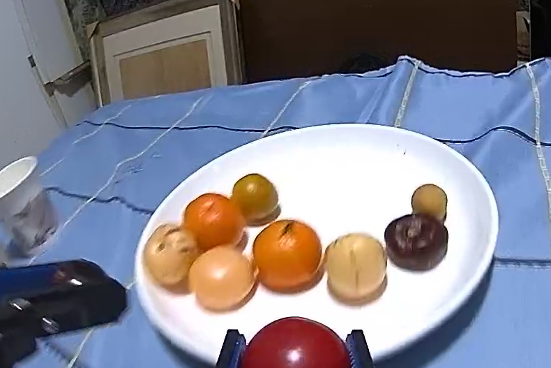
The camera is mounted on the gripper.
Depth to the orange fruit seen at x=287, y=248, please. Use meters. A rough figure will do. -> Approximately 0.27 meters.
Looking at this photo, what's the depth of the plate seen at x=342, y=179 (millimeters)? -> Approximately 369 millimeters.
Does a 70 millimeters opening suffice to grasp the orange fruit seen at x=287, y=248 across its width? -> Yep.
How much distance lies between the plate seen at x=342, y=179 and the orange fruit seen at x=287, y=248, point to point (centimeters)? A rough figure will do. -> Approximately 12 centimeters.
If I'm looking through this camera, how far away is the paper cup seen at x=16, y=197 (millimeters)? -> Approximately 348 millimeters.
